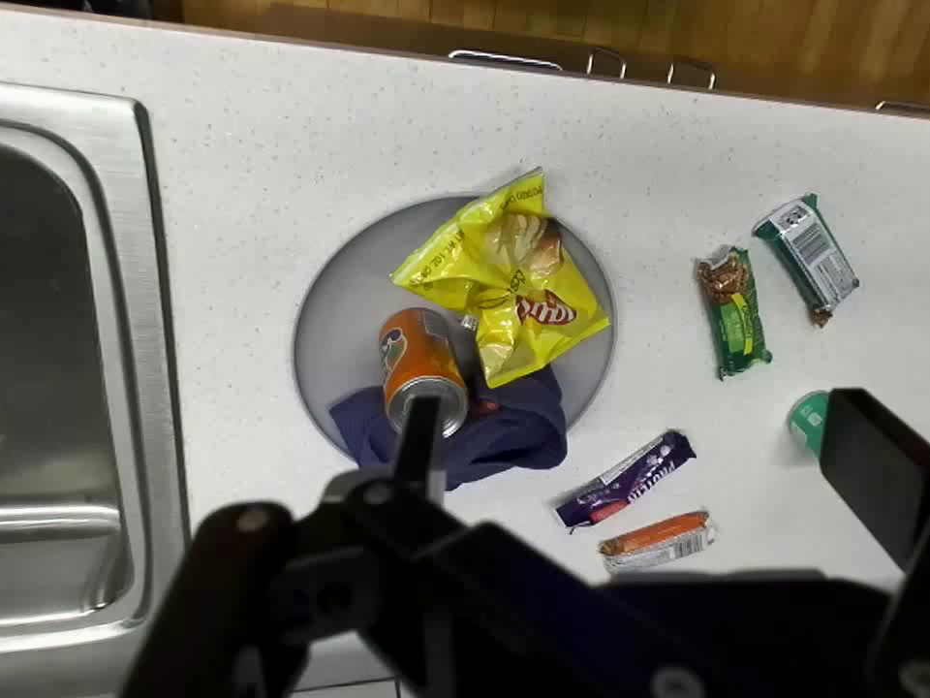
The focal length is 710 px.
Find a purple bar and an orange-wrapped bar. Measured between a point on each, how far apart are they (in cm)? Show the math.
Purple bar: pixel (627, 480), depth ≈ 70.2 cm
Orange-wrapped bar: pixel (658, 539), depth ≈ 75.4 cm
Difference across the image ≈ 8.5 cm
Depth difference = 75.4 - 70.2 = 5.2 cm
Straight-line distance = √(difference across the image² + depth difference²) = √(8.5² + 5.2²) = 10.0 cm
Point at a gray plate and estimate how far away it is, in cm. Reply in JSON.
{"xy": [340, 301], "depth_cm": 53.8}
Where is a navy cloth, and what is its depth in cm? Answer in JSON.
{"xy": [505, 440], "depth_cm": 54.1}
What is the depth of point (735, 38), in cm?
139.3
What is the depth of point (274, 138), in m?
0.475
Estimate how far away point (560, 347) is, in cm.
57.1
